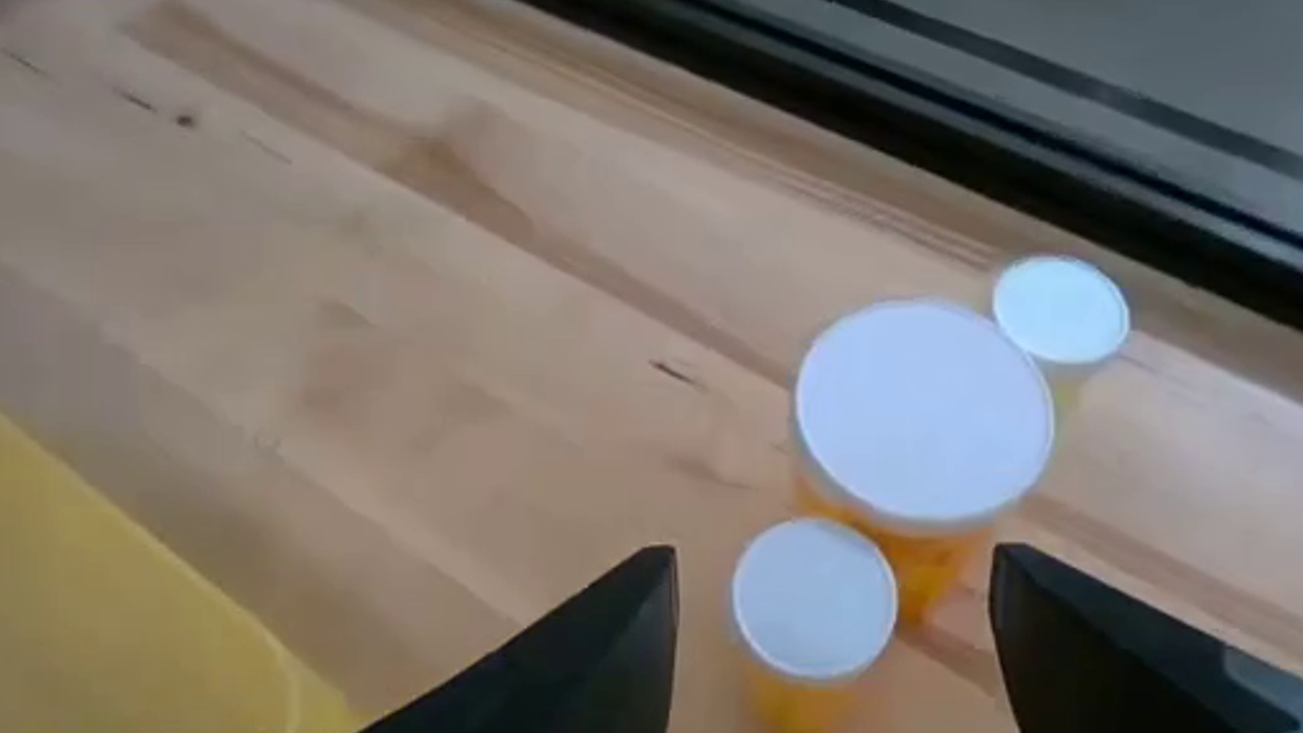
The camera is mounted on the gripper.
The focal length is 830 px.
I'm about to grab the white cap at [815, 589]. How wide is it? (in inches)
Approx. 1.0 inches.
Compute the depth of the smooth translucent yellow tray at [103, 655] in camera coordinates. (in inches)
Approx. 7.3 inches.
